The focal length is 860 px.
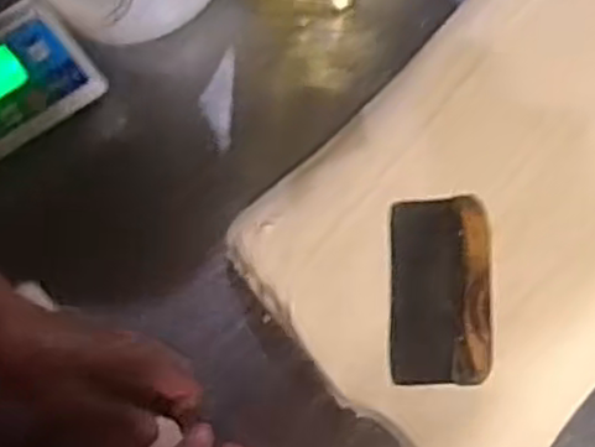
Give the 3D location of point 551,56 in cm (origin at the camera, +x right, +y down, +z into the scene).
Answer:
(20.9, -13.9, 69.3)

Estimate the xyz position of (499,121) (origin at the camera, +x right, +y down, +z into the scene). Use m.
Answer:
(0.165, -0.084, 0.691)

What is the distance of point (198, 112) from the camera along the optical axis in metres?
0.78

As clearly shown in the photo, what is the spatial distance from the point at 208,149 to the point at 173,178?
0.04m

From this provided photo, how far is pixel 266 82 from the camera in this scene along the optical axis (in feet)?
2.55

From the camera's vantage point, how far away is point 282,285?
66.6cm

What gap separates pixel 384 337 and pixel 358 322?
23 mm

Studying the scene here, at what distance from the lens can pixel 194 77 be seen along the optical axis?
0.79 meters

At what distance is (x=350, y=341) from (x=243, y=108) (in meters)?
0.24

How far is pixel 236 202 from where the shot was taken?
2.451 ft

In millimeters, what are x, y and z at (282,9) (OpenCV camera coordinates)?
(-9, -183, 767)

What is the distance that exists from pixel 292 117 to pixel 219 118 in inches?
2.42

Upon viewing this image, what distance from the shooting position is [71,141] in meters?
0.80

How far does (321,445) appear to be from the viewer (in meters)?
0.66

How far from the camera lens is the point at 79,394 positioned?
2.114 feet

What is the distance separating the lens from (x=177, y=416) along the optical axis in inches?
25.26

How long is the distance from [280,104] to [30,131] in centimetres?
20.1
